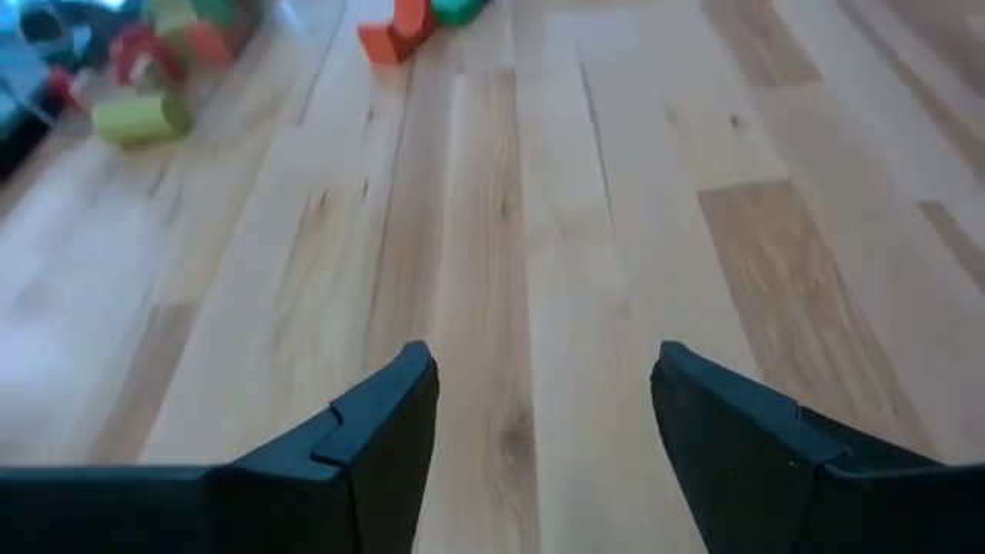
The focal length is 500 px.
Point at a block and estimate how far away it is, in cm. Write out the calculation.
Position in the image: (148, 117)
Edge pixels: (95, 127), (187, 112)
Span in pixels = √((187 - 95)² + (127 - 112)²) = 93 px
Actual span ≈ 6.7 cm
Distance from the camera = focal length · actual span / span in pixels = 500 · 6.7 / 93 = 36.0 cm
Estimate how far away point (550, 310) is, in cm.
22.3
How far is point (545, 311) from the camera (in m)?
0.223
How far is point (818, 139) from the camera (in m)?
0.255
